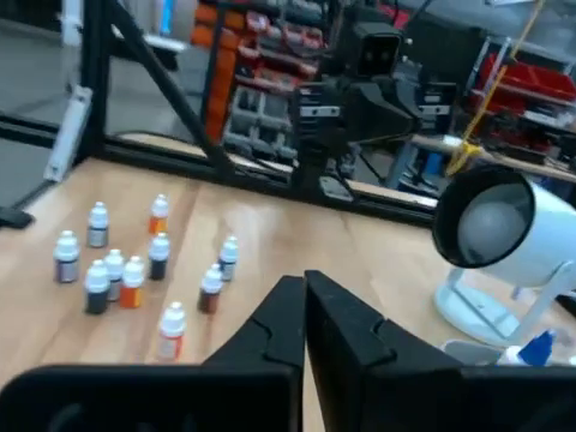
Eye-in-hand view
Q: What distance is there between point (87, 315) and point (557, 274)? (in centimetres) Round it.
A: approximately 44 centimetres
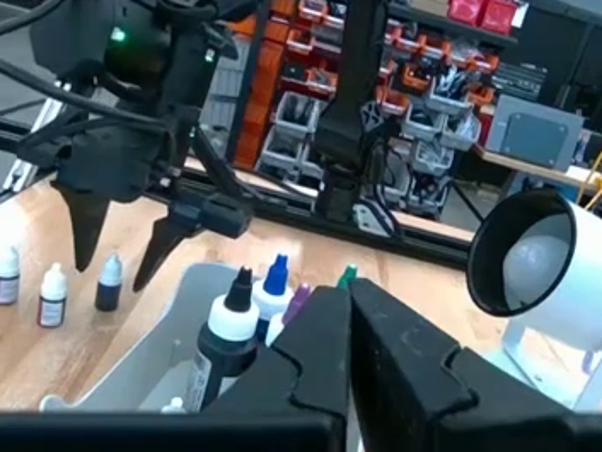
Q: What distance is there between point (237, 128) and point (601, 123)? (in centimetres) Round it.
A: approximately 258 centimetres
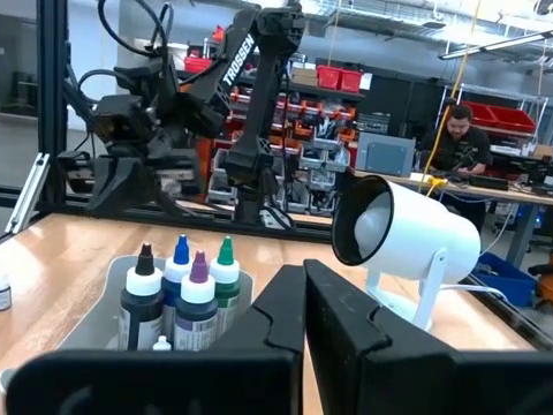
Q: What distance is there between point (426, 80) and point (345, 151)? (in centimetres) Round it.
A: approximately 300 centimetres
